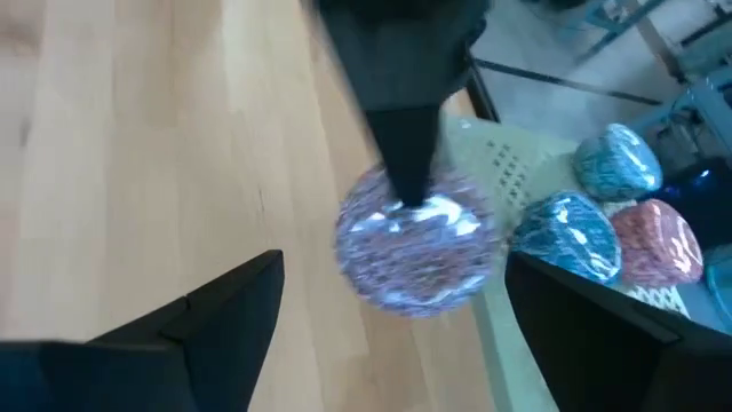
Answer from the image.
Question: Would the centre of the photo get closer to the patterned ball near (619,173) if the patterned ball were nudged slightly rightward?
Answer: No

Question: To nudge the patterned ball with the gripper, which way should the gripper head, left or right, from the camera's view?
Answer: Right

